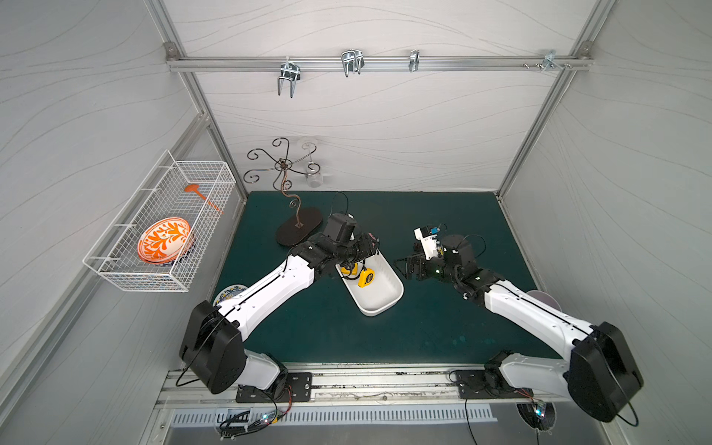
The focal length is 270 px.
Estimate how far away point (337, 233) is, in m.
0.611
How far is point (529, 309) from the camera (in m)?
0.514
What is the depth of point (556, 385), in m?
0.504
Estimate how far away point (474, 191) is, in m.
1.268
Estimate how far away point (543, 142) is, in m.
1.016
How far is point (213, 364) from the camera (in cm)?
41.1
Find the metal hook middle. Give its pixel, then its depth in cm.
(353, 60), 78.2 cm
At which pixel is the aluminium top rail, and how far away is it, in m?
(175, 62), 0.780 m
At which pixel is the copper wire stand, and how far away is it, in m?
(309, 219), 1.088 m
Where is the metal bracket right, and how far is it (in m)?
(549, 62), 0.785 m
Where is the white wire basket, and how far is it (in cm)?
(162, 236), 64.7 cm
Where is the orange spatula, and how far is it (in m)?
(190, 188), 0.794 m
